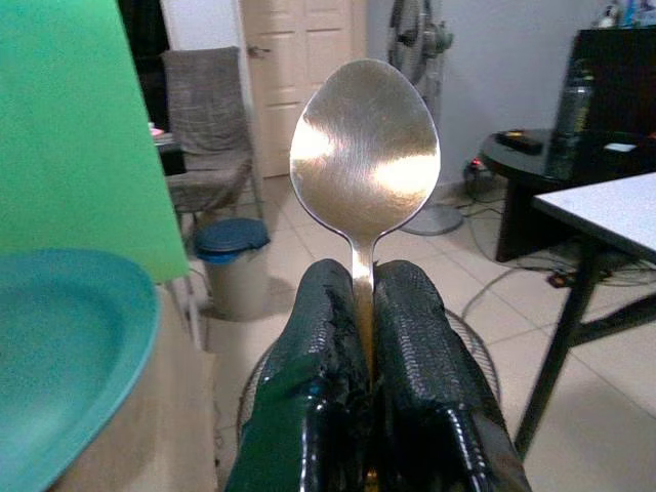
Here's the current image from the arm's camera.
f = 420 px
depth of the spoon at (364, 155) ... 4.7 inches
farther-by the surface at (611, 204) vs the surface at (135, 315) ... 11.9 inches
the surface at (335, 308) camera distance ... 3.0 inches
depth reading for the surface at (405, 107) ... 4.7 inches
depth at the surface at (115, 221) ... 15.1 inches
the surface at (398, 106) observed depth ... 4.7 inches
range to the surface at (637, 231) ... 18.5 inches
